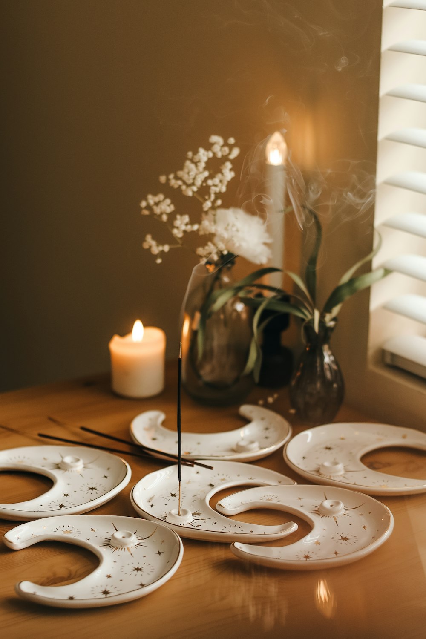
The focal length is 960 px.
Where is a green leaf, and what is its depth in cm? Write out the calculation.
Position in the image: (313, 259)
Opposite edges: (313, 305), (316, 214)
Size in the image = sqrt((316 - 313)^2 + (305 - 214)^2) = 91 px
Actual size ≈ 8.9 cm
Depth = focal length * actual size / size in the image = 960 * 8.9 / 91 = 93.9 cm
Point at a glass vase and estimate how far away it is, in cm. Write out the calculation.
Position in the image: (214, 341)
Opposite edges: (209, 266), (220, 404)
Size in the image = sqrt((220 - 209)^2 + (404 - 266)^2) = 138 px
Actual size ≈ 13.8 cm
Depth = focal length * actual size / size in the image = 960 * 13.8 / 138 = 96.0 cm
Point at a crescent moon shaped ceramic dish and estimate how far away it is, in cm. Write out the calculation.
Position in the image: (327, 522)
Opposite edges: (216, 507), (391, 528)
Size in the image = sqrt((391 - 216)^2 + (528 - 507)^2) = 176 px
Actual size ≈ 13.6 cm
Depth = focal length * actual size / size in the image = 960 * 13.6 / 176 = 74.2 cm
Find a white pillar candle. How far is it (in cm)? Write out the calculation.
Position in the image: (276, 201)
Opposite edges: (276, 131), (277, 287)
Size in the image = sqrt((277 - 276)^2 + (287 - 131)^2) = 156 px
Actual size ≈ 14.6 cm
Depth = focal length * actual size / size in the image = 960 * 14.6 / 156 = 89.8 cm
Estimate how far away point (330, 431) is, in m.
0.889
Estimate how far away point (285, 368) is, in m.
1.001
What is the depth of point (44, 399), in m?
0.991
